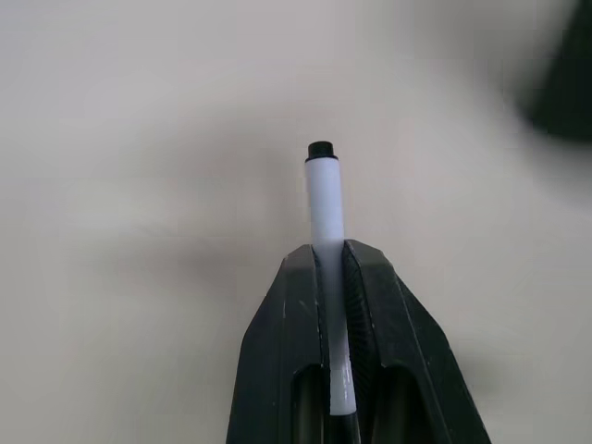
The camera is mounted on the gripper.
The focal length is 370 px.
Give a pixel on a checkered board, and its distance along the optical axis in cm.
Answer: Not visible.
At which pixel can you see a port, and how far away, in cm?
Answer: Not found.
Which is the more distant of the white marker and the spot at (300,302)?
Answer: white marker
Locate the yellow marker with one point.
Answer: No yellow marker in view.
quick check: the spot at (326,261) or the spot at (261,316) closer to cam?
Answer: spot at (261,316)
